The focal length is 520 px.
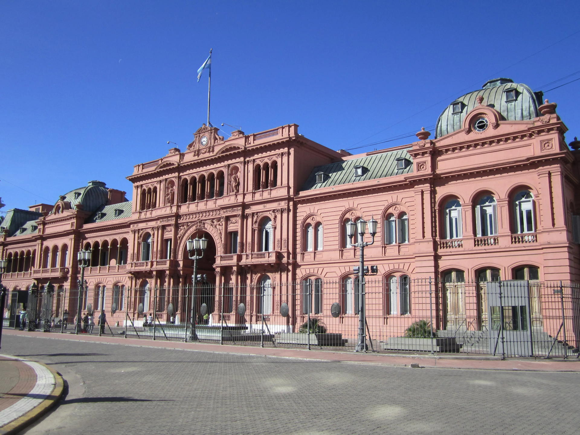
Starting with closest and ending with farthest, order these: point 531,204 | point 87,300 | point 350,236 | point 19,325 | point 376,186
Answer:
point 350,236, point 531,204, point 376,186, point 19,325, point 87,300

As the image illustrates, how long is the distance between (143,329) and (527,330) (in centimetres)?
2660

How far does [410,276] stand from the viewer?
31.8 m

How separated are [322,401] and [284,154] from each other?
95.6 feet

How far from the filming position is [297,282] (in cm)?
3753

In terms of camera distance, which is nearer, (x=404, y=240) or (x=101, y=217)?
(x=404, y=240)

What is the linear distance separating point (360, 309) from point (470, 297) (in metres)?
9.10

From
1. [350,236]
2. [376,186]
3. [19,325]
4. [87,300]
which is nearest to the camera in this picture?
[350,236]

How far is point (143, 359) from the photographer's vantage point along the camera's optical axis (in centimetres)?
1930

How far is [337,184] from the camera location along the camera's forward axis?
37.6 m

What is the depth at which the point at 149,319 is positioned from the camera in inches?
1745

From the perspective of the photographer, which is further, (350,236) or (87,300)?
(87,300)

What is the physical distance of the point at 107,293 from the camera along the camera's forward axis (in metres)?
51.8

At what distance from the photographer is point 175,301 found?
44438 mm

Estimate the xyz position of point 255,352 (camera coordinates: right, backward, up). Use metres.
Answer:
(-1.50, -22.91, -5.94)

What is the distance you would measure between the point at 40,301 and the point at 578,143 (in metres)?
47.6

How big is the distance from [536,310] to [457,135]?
1082 cm

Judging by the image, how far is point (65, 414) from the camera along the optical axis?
393 inches

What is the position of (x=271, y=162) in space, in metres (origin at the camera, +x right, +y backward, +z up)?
(-1.44, -39.88, 4.20)

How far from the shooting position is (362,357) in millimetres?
20625

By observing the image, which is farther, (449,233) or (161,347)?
(449,233)

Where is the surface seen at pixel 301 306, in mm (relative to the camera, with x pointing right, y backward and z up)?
(766, -36344, -6184)

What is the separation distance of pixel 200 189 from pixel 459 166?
22.6 meters
